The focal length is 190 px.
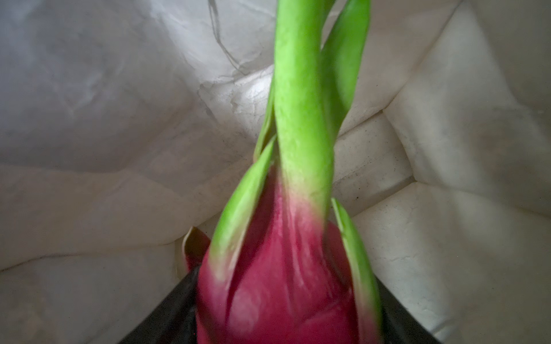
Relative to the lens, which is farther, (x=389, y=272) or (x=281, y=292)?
(x=389, y=272)

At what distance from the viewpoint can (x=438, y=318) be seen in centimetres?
14.2

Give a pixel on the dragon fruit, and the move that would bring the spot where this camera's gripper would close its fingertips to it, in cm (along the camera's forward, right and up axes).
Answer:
[283, 268], offset (-3.1, 0.3, 1.9)

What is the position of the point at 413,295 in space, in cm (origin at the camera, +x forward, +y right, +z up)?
(16.2, 11.4, -10.2)

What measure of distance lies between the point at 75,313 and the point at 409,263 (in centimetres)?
26.7

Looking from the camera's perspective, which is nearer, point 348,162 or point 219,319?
point 219,319

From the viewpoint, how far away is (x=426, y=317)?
14.7 cm

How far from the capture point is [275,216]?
68 millimetres

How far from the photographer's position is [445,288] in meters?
0.149

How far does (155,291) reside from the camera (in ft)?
0.616

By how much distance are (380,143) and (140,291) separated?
29.2 cm

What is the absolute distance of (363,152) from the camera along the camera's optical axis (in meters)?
0.239

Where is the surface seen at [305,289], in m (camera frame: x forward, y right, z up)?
(0.061, 0.009, -0.037)

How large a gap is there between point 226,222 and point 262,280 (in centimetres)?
2.1

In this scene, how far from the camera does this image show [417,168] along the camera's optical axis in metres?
0.206

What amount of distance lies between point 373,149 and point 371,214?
0.243 feet

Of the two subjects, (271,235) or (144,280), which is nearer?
(271,235)

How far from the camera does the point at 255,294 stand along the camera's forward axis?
61 millimetres
